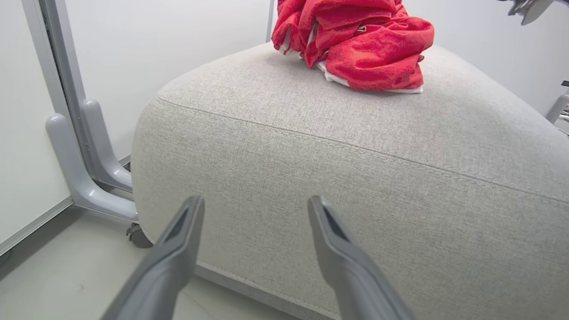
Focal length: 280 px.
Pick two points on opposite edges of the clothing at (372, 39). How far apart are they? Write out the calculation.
True span ≈ 18.5 cm
Edge pixels: (272, 31), (432, 44)
Span in pixels = √((432 - 272)² + (44 - 31)²) = 161 px
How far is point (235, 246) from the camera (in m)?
0.335
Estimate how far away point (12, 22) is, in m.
0.364
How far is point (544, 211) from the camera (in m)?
0.215
